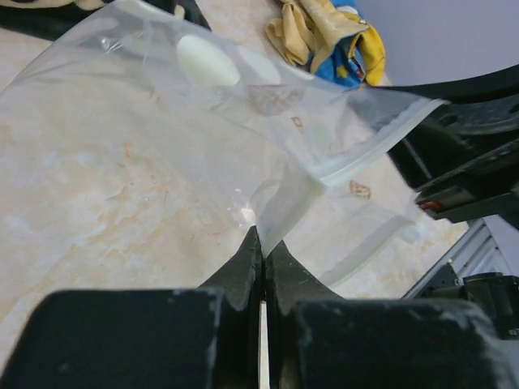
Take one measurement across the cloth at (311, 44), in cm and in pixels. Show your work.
Real size ≈ 20.7 cm
Opposite edges: (272, 44), (383, 44)
Size in the image = 383 − 272 = 111 px
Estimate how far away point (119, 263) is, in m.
0.323
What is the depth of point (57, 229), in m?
0.305
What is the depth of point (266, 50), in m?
0.541
